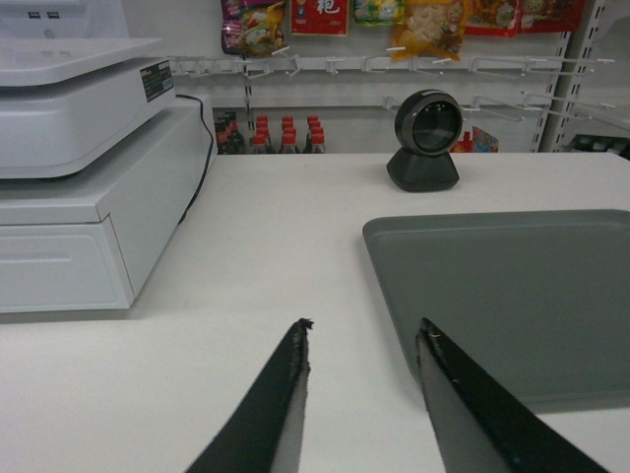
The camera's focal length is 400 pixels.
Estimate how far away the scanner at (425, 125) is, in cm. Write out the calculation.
Real size: about 14.0 cm
Opposite edges: (421, 191), (428, 90)
Size in the image = sqrt((428 - 421)^2 + (191 - 90)^2) = 101 px
Depth = focal length * real size / size in the image = 400 * 14.0 / 101 = 55.4 cm
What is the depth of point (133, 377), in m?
0.29
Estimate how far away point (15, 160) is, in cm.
27.2
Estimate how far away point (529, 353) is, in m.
0.31
